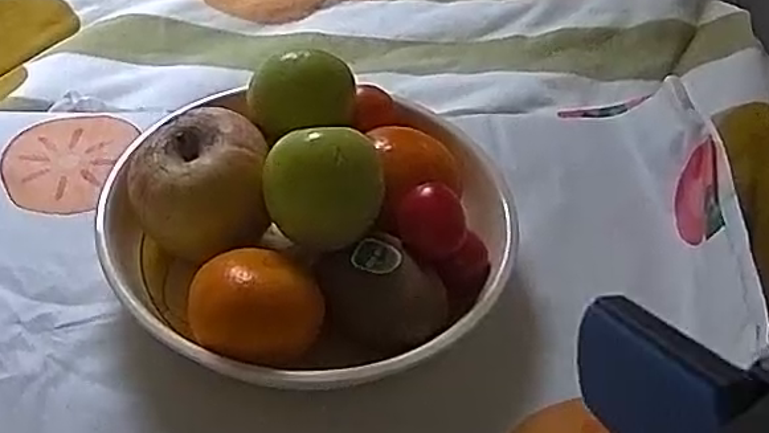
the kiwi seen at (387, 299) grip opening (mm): 50
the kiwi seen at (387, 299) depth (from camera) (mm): 423
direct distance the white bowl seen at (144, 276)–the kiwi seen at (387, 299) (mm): 121
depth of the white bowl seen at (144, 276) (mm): 472
